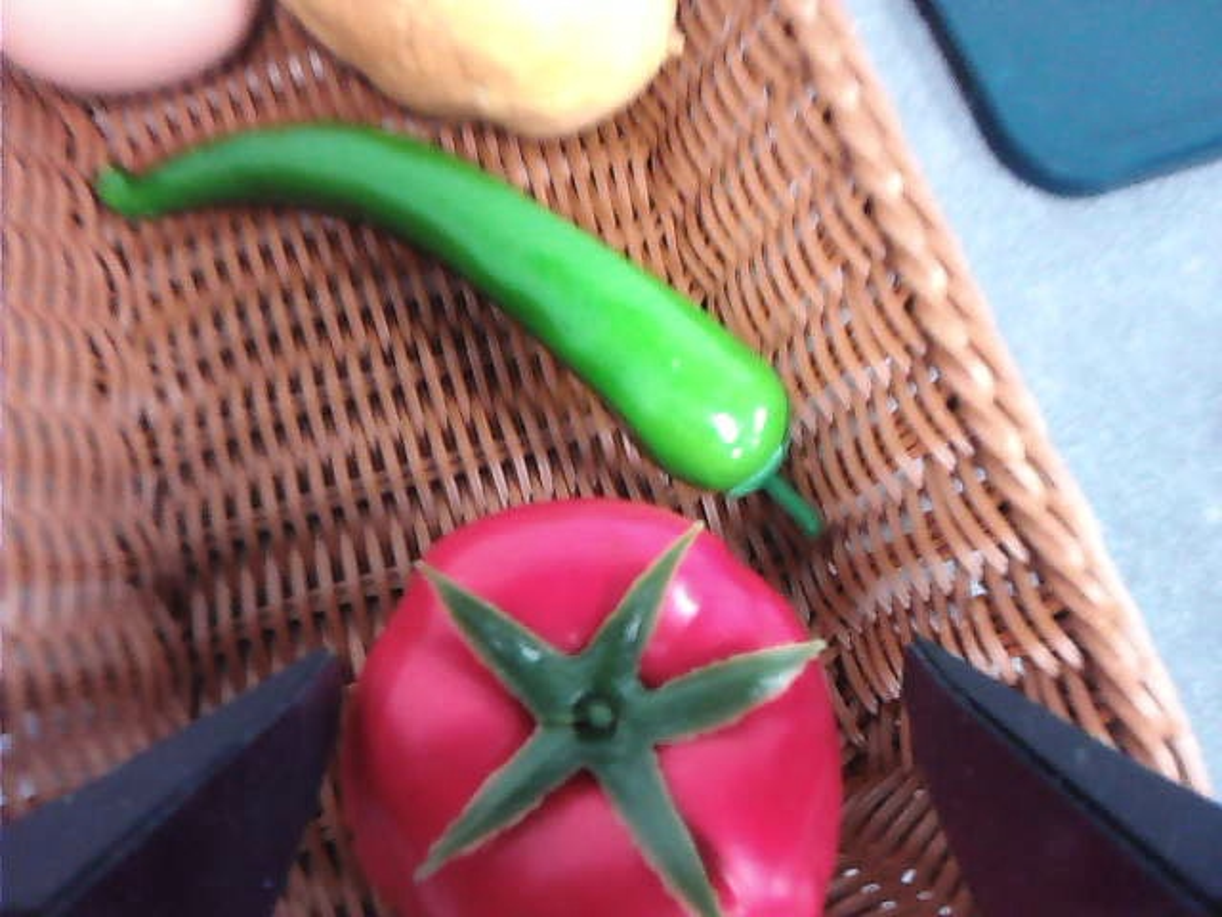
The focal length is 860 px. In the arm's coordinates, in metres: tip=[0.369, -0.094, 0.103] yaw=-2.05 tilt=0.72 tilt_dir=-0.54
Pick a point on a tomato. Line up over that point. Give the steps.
Tomato: at (440, 725)
Going straight down, the gripper lands at: (632, 667)
Offset right in the picture ≈ -0.026 m
Offset up in the picture ≈ -0.008 m
Picture right, in the arm's axes = (cos(yaw), sin(yaw)) = (cos(-2.05), sin(-2.05)) = (-0.461, -0.887)
Picture up, in the arm's axes = (-sin(yaw), cos(yaw)) = (0.887, -0.461)
Move = offset right * picture right + offset up * picture up = -0.026 * (-0.461, -0.887) + (-0.008) * (0.887, -0.461) = (0.005, 0.027) m
Target = tip + move = (0.369, -0.094) + (0.005, 0.027) = (0.374, -0.067) m
Distance to move = sqrt(0.005^2 + 0.027^2) = 0.027 m
Lined up before moving (within 0.02 m)? 0.027 >= 0.02, so no
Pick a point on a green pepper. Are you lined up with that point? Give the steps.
Green pepper: at (707, 405)
Going straight down, the gripper lands at: (632, 667)
Offset right in the picture ≈ 0.017 m
Offset up in the picture ≈ 0.055 m
Picture right, in the arm's axes = (cos(yaw), sin(yaw)) = (cos(-2.05), sin(-2.05)) = (-0.461, -0.887)
Picture up, in the arm's axes = (-sin(yaw), cos(yaw)) = (0.887, -0.461)
Move = offset right * picture right + offset up * picture up = 0.017 * (-0.461, -0.887) + 0.055 * (0.887, -0.461) = (0.041, -0.040) m
Target = tip + move = (0.369, -0.094) + (0.041, -0.040) = (0.410, -0.134) m
Distance to move = sqrt(0.041^2 + (-0.040)^2) = 0.057 m
Lined up (within 0.02 m)? 0.057 >= 0.02, so no
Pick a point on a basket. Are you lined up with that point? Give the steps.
Basket: at (260, 400)
Going straight down, the gripper lands at: (632, 667)
Offset right in the picture ≈ -0.081 m
Offset up in the picture ≈ 0.066 m
Picture right, in the arm's axes = (cos(yaw), sin(yaw)) = (cos(-2.05), sin(-2.05)) = (-0.461, -0.887)
Picture up, in the arm's axes = (-sin(yaw), cos(yaw)) = (0.887, -0.461)
Move = offset right * picture right + offset up * picture up = -0.081 * (-0.461, -0.887) + 0.066 * (0.887, -0.461) = (0.096, 0.041) m
Target = tip + move = (0.369, -0.094) + (0.096, 0.041) = (0.465, -0.053) m
Distance to move = sqrt(0.096^2 + 0.041^2) = 0.104 m
Lined up (within 0.02 m)? 0.104 >= 0.02, so no
